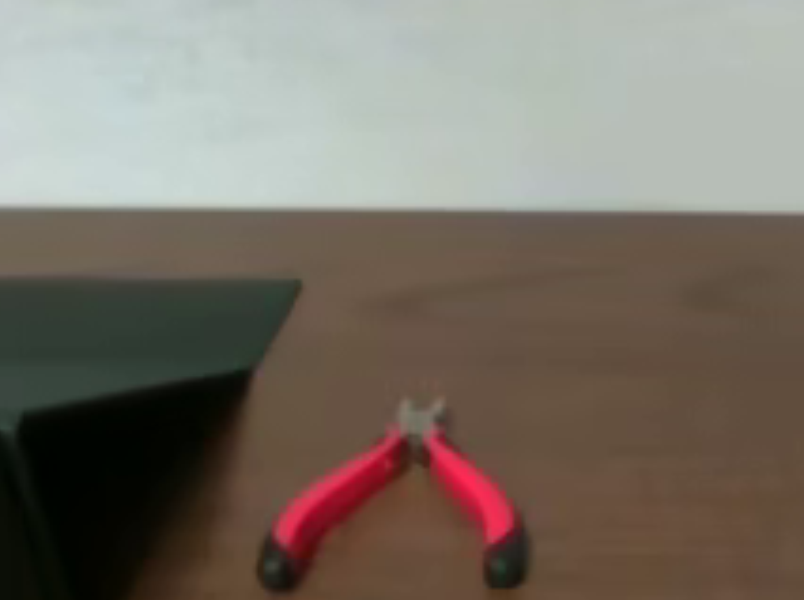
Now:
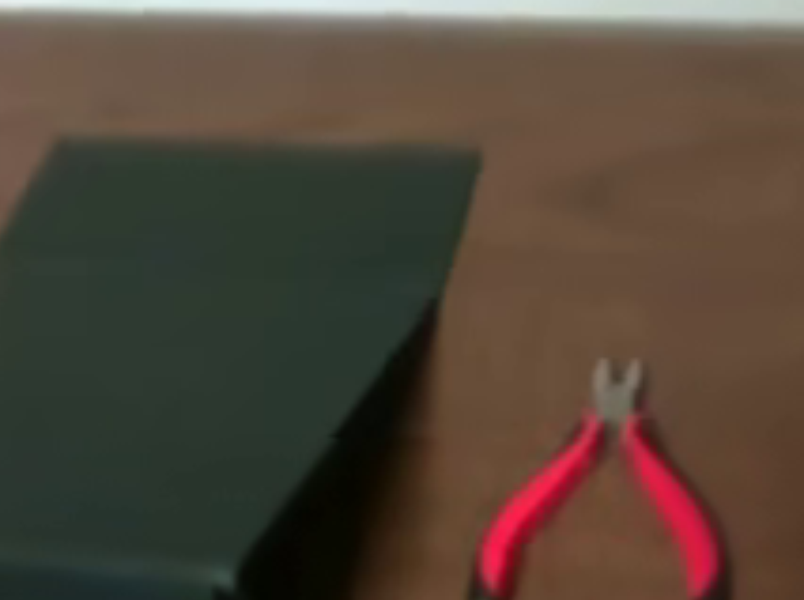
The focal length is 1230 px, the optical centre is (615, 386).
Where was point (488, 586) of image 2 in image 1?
[280, 547]
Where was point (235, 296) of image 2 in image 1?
[48, 374]
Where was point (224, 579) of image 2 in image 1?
[5, 428]
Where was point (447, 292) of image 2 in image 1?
[260, 371]
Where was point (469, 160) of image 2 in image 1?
[290, 286]
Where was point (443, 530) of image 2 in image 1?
[239, 528]
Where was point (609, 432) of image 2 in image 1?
[411, 439]
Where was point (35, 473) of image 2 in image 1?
out of view
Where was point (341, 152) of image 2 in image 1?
[168, 287]
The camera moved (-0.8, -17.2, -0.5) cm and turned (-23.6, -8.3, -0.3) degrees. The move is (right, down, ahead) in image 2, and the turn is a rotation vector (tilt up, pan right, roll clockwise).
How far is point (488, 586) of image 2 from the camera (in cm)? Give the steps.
Match in image 1: (280, 547)
Lens distortion: small
With the camera's turn undone = (280, 547) rotated by (23.6, 8.3, 0.3) degrees = (461, 31)
Shift in y = 31 - 586 = -555 px
Pixels from centre = 31 - 386 = -355 px
Depth = (focal length * move down - pixels from centre * move ahead) / shift = (1230 * (-17.2) - (-355) * (-0.5)) / (-555) = (-21156 - 177.5) / (-555) = -21333.5 / (-555) = 38.4 cm
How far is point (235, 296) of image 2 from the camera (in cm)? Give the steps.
Match in image 1: (48, 374)
Lens distortion: small
With the camera's turn undone = (48, 374) rotated by (23.6, 8.3, 0.3) degrees = (214, -153)
Shift in y = -153 - 296 = -449 px
Pixels from centre = -153 - 386 = -539 px
Depth = (focal length * move down - pixels from centre * move ahead) / shift = (1230 * (-17.2) - (-539) * (-0.5)) / (-449) = (-21156 - 269.5) / (-449) = -21425.5 / (-449) = 47.7 cm
